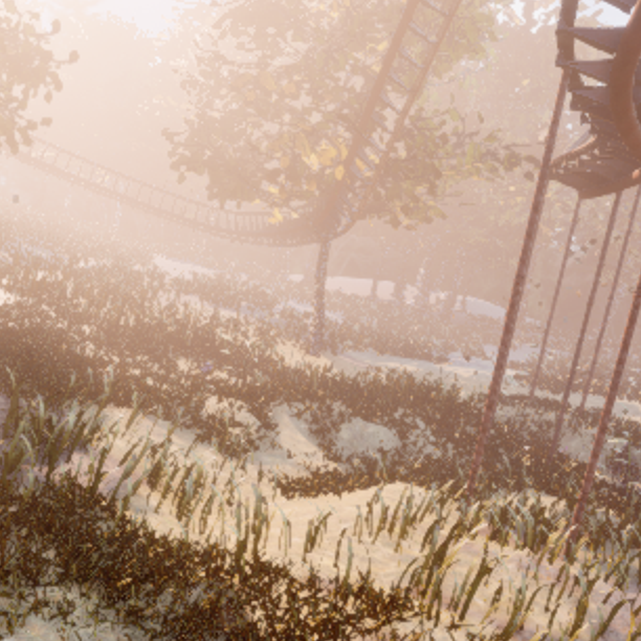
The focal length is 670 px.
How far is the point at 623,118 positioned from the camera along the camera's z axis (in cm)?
1425

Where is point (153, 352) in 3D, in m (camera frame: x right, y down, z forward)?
(-6.36, 1.27, 24.96)

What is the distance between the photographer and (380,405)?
2420 centimetres

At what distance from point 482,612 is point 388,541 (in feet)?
7.38

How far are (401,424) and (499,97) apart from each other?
64.6 metres

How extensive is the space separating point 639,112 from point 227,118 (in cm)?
2481

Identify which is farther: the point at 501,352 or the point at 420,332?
the point at 420,332

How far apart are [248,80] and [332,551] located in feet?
78.5

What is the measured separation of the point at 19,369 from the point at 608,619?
13747mm

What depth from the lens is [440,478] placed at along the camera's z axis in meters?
21.0

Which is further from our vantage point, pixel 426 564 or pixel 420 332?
pixel 420 332

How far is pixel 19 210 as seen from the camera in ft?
181

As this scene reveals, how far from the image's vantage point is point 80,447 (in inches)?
514

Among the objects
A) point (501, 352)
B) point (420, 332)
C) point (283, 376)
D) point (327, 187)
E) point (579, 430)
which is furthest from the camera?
point (420, 332)

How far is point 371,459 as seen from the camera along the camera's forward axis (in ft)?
68.7

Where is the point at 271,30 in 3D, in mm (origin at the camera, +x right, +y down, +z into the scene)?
(-5132, -25215, 65568)

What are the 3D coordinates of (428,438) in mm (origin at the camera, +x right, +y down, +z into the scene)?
(3476, 4107, 23225)

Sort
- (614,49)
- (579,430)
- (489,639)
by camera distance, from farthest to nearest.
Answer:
(579,430), (614,49), (489,639)

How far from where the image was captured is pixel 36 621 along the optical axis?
678cm

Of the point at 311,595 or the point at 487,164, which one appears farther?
the point at 487,164

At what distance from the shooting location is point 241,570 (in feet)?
32.0

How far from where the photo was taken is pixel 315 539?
1126cm

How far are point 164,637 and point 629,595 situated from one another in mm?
9844
